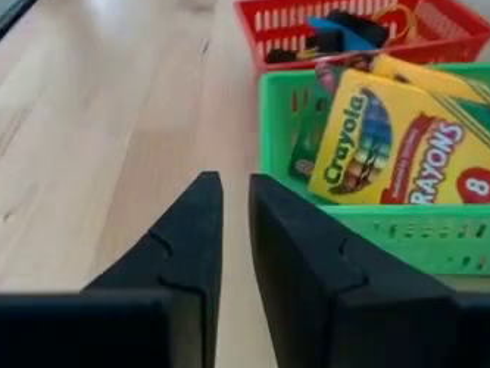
Query: So, is the green basket at (451, 239) currently right of my fingers?
Result: yes
Query: Compared with the green basket at (451, 239), is the red basket at (300, 5) on the right or the left in the picture?
Result: left
Query: Judging by the image, which way, down or up, should the green basket at (451, 239) go to reach the red basket at (300, 5)?
Result: up
Query: The red basket at (300, 5) is staying where it is; to get the green basket at (451, 239) there, must it go farther from the camera or closer to it?
Result: farther
